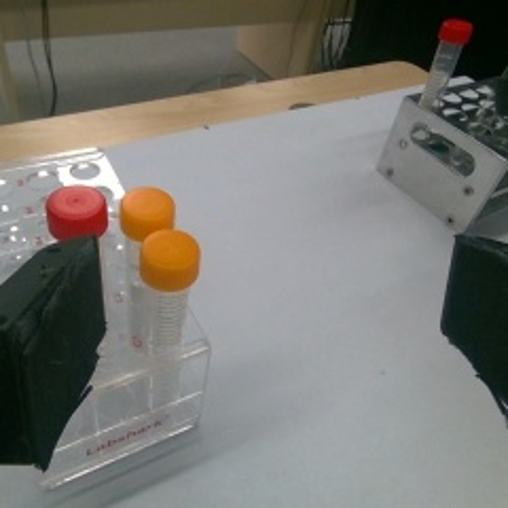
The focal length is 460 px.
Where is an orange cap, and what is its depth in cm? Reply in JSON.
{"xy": [172, 252], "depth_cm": 15.6}
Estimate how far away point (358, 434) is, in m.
0.245
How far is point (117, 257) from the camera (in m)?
0.225
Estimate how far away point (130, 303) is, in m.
0.201
